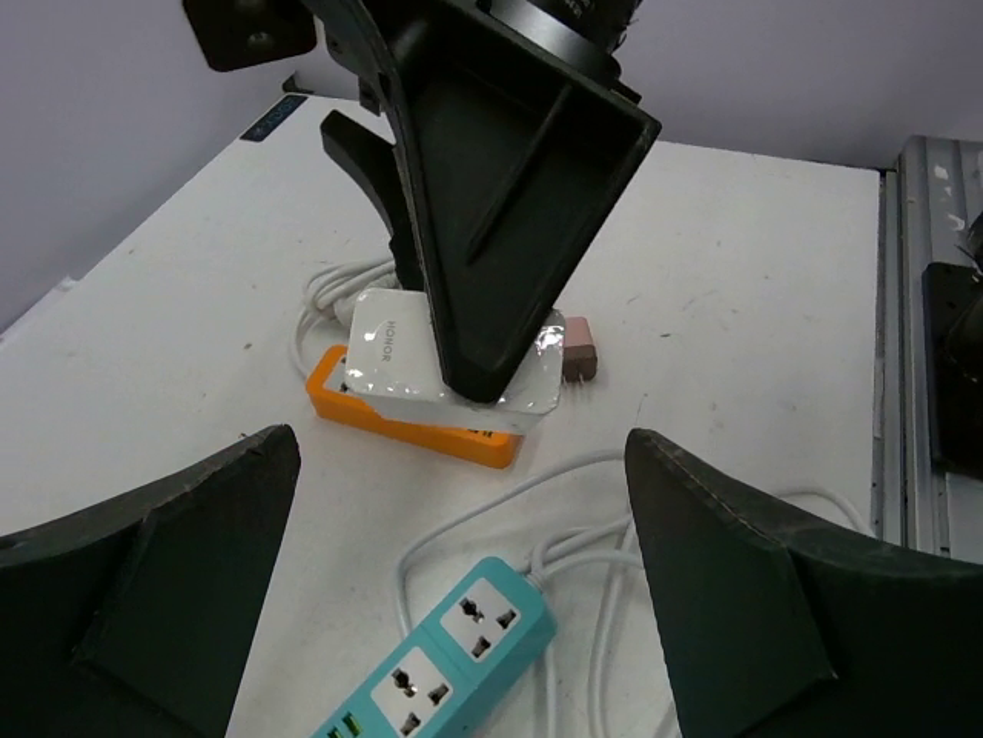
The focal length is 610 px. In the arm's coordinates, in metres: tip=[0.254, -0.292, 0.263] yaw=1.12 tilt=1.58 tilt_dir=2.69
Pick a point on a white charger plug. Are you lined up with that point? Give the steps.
White charger plug: pixel (390, 365)
Going straight down, the gripper lands at: (503, 663)
Error right in the image: about -0.016 m
Error up in the image: about 0.017 m
Image right, in the arm's axes = (cos(yaw), sin(yaw)) = (cos(1.12), sin(1.12)) = (0.436, 0.900)
Image up, in the arm's axes = (-sin(yaw), cos(yaw)) = (-0.900, 0.436)
Move = error right * image right + error up * image up = -0.016 * (0.436, 0.900) + 0.017 * (-0.900, 0.436) = (-0.022, -0.007) m
Target = tip + move = (0.254, -0.292) + (-0.022, -0.007) = (0.232, -0.299) m
Length of the move = sqrt((-0.022)^2 + (-0.007)^2) = 0.023 m
Lined up (within 0.02 m)? 0.023 >= 0.02, so no
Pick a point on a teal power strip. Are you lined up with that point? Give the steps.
Teal power strip: pixel (438, 684)
Going straight down, the gripper lands at: (503, 663)
Error right in the image: about -0.032 m
Error up in the image: about -0.009 m
Image right, in the arm's axes = (cos(yaw), sin(yaw)) = (cos(1.12), sin(1.12)) = (0.436, 0.900)
Image up, in the arm's axes = (-sin(yaw), cos(yaw)) = (-0.900, 0.436)
Move = error right * image right + error up * image up = -0.032 * (0.436, 0.900) + (-0.009) * (-0.900, 0.436) = (-0.006, -0.033) m
Target = tip + move = (0.254, -0.292) + (-0.006, -0.033) = (0.248, -0.325) m
Length of the move = sqrt((-0.006)^2 + (-0.033)^2) = 0.034 m
Lined up (within 0.02 m)? 0.034 >= 0.02, so no
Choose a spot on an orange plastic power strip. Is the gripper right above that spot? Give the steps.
Orange plastic power strip: pixel (483, 446)
Going straight down, the gripper lands at: (503, 663)
Error right in the image: about -0.013 m
Error up in the image: about 0.141 m
Image right, in the arm's axes = (cos(yaw), sin(yaw)) = (cos(1.12), sin(1.12)) = (0.436, 0.900)
Image up, in the arm's axes = (-sin(yaw), cos(yaw)) = (-0.900, 0.436)
Move = error right * image right + error up * image up = -0.013 * (0.436, 0.900) + 0.141 * (-0.900, 0.436) = (-0.133, 0.050) m
Target = tip + move = (0.254, -0.292) + (-0.133, 0.050) = (0.121, -0.242) m
Length of the move = sqrt((-0.133)^2 + 0.050^2) = 0.142 m
Lined up (within 0.02 m)? 0.142 >= 0.02, so no
